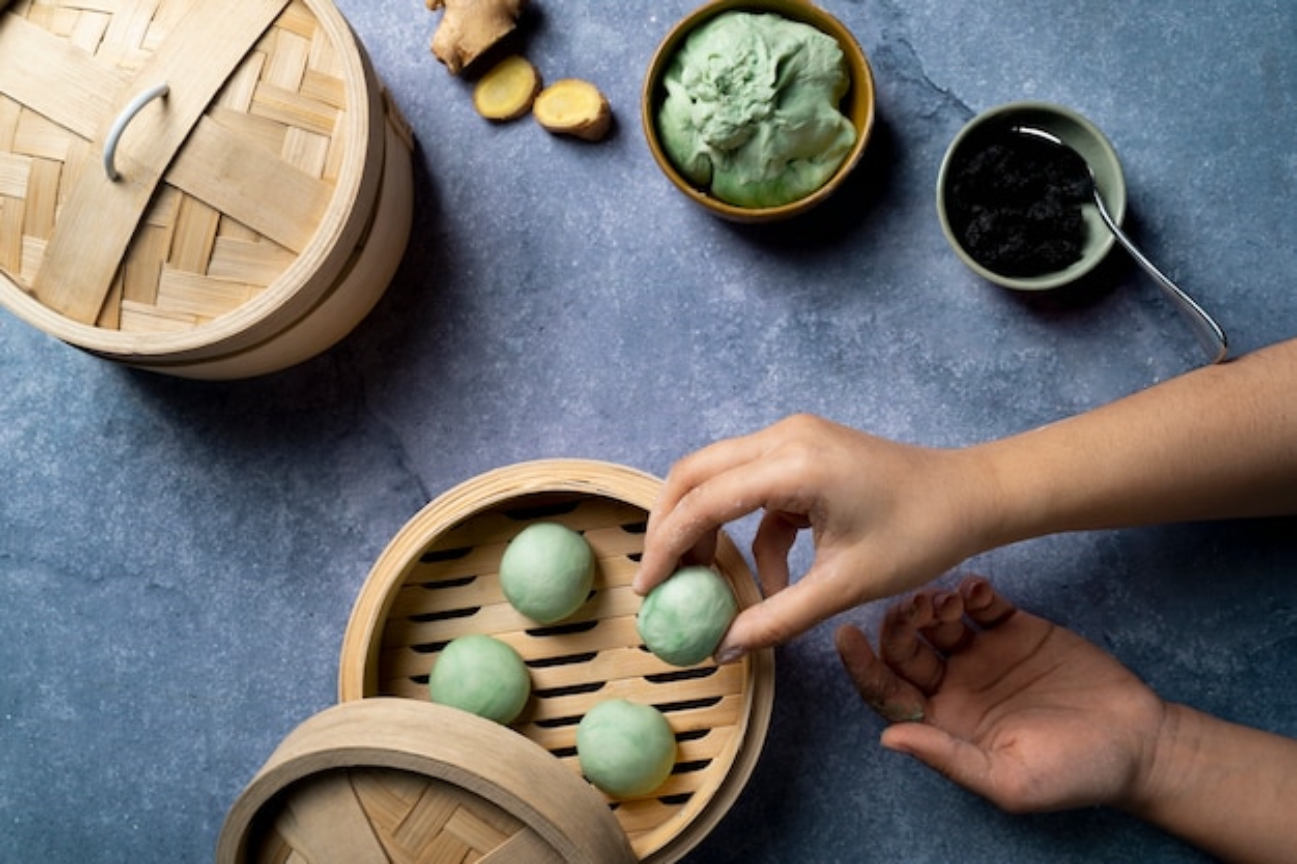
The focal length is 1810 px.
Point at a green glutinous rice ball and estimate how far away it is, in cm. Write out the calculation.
Pixel: (548, 572)
Edge pixels: (537, 622), (556, 523)
Span in the image = √((556 - 537)² + (622 - 523)²) = 101 px
True span ≈ 4.6 cm
Distance = focal length × true span / span in the image = 1810 × 4.6 / 101 = 82.4 cm
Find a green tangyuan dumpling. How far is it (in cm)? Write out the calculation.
Pixel: (686, 616)
Edge pixels: (653, 651), (722, 577)
Span in the image = √((722 - 653)² + (651 - 577)²) = 101 px
True span ≈ 4.4 cm
Distance = focal length × true span / span in the image = 1810 × 4.4 / 101 = 78.9 cm
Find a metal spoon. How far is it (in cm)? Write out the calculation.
Pixel: (1163, 282)
Edge pixels: (1034, 127), (1225, 355)
Span in the image = √((1225 - 1034)² + (355 - 127)²) = 297 px
True span ≈ 13.9 cm
Distance = focal length × true span / span in the image = 1810 × 13.9 / 297 = 84.7 cm
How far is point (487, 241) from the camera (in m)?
0.909
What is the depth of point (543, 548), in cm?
81.6
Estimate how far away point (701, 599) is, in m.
0.781
